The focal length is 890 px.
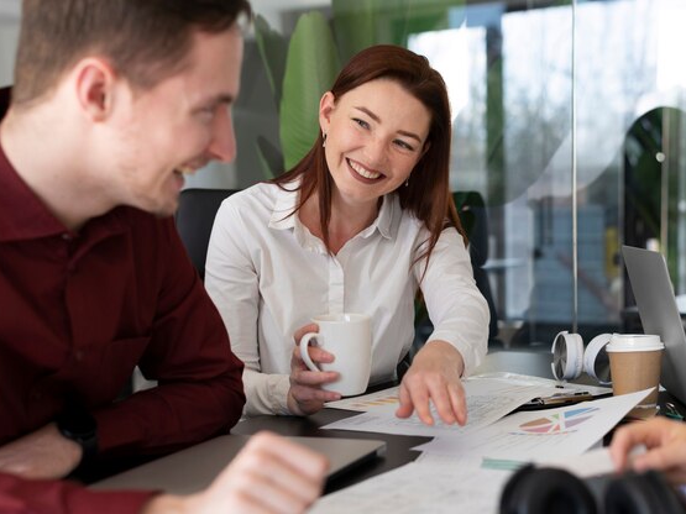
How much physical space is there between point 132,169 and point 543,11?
10.5ft

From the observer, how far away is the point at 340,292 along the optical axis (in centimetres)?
193

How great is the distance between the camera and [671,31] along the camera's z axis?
3.77m

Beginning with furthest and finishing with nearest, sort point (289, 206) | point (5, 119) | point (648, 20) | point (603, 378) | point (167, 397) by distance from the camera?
1. point (648, 20)
2. point (289, 206)
3. point (603, 378)
4. point (167, 397)
5. point (5, 119)

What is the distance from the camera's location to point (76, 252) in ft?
3.63

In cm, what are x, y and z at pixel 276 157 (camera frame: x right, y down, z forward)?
(-29, -43, 387)

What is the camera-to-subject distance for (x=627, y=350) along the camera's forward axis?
1.44 metres

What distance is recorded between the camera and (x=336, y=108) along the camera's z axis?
6.23 feet

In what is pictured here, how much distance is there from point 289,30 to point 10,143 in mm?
2940

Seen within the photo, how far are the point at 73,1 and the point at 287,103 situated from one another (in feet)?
9.45

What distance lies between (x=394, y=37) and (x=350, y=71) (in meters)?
2.11

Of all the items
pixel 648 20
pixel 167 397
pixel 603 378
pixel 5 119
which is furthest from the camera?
pixel 648 20

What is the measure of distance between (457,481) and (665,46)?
129 inches

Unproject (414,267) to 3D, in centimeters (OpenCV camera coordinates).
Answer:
(16, 2, 200)

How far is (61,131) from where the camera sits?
3.31ft

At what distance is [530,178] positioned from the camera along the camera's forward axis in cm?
392

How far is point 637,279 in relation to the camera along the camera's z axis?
5.38 ft

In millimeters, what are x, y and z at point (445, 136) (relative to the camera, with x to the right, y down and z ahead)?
(229, -269, 1982)

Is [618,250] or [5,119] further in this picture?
[618,250]

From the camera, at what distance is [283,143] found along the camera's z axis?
386 cm

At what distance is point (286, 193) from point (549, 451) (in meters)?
1.04

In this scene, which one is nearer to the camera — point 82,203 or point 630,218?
point 82,203

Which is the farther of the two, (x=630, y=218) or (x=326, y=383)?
(x=630, y=218)
